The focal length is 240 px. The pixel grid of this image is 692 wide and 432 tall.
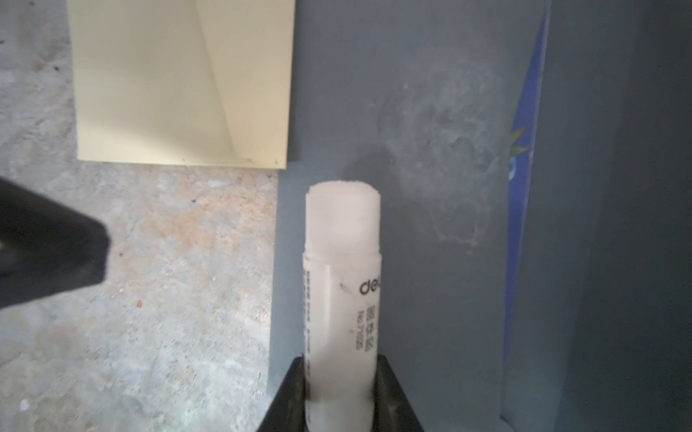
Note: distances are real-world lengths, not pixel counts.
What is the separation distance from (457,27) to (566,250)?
0.078m

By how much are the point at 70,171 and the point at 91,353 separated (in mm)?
93

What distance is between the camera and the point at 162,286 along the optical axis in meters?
0.119

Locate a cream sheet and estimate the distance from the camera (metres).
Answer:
(168, 82), 0.104 metres

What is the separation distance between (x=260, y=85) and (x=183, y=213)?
63 mm

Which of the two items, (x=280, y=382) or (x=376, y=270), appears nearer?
(x=376, y=270)

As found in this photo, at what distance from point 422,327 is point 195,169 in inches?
4.49

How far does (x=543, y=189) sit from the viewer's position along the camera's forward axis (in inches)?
3.12

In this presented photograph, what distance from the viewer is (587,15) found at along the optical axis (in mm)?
73

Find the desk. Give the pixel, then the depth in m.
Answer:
[150, 299], 0.121 m

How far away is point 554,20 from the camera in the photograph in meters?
0.074

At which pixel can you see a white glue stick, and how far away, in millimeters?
(342, 280), 68 millimeters

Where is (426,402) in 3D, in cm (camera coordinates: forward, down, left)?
(9.4, 6.2, -3.6)

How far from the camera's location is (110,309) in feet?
0.419

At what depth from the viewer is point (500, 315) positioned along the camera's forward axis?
85 millimetres

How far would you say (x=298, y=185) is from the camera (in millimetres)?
96

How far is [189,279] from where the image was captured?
11.5 cm

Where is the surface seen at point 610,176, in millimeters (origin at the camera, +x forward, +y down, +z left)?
(76, -17, -86)

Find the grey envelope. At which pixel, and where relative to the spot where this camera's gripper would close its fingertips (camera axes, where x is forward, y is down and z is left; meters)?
(431, 94), offset (-0.011, -0.095, -0.035)

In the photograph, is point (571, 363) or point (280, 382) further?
point (280, 382)
